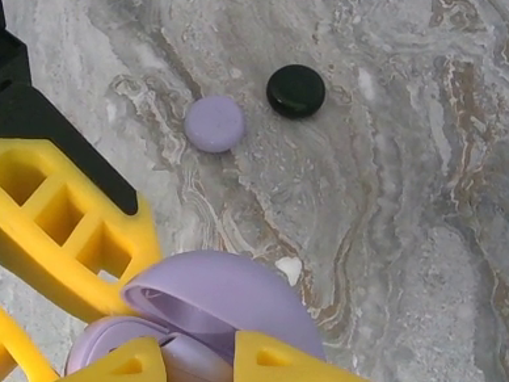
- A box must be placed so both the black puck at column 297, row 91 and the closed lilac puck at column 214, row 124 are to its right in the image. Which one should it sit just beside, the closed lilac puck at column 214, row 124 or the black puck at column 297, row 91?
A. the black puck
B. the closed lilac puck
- B
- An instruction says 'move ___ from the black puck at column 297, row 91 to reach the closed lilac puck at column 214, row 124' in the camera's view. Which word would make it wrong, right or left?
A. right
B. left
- A
